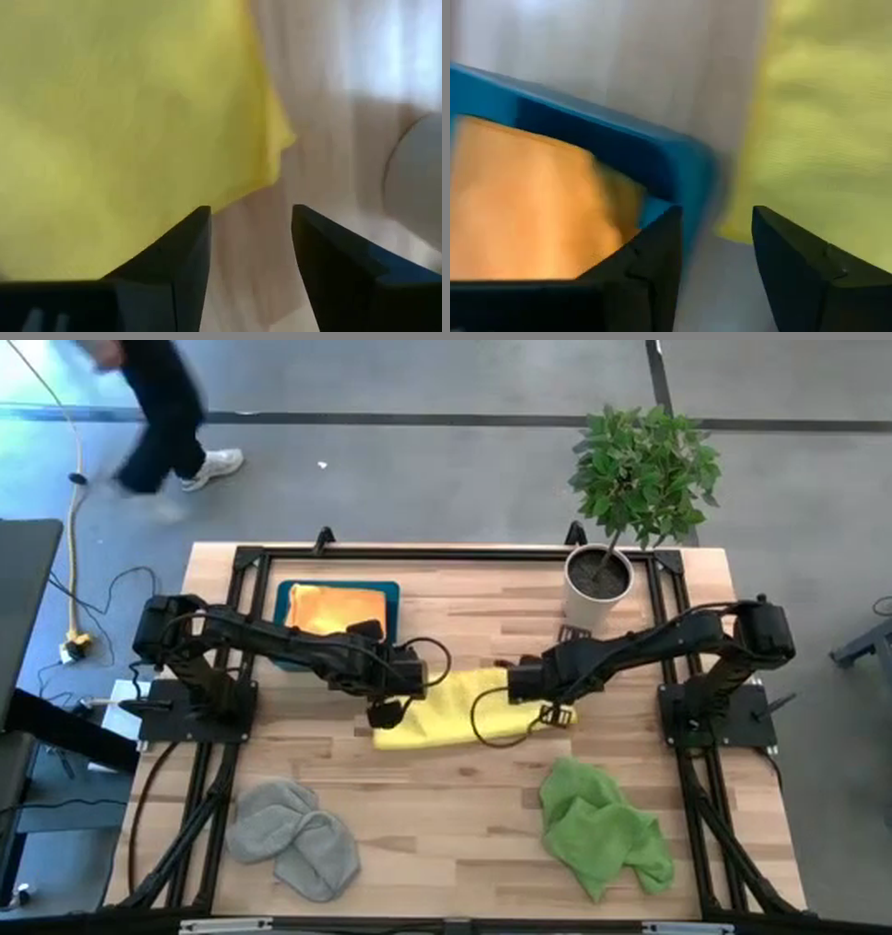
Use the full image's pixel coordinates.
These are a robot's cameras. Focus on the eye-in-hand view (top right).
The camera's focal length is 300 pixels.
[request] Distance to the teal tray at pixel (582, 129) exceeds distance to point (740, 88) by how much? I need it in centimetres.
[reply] 3.1 centimetres
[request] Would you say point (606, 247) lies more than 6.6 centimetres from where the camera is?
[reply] Yes
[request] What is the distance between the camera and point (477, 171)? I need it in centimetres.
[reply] 19.9 centimetres
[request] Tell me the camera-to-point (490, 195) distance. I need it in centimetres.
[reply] 19.8 centimetres
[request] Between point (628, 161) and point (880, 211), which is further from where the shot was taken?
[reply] Point (628, 161)
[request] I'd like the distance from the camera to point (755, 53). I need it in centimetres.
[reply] 15.3 centimetres
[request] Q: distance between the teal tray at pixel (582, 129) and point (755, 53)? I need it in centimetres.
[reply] 11.2 centimetres
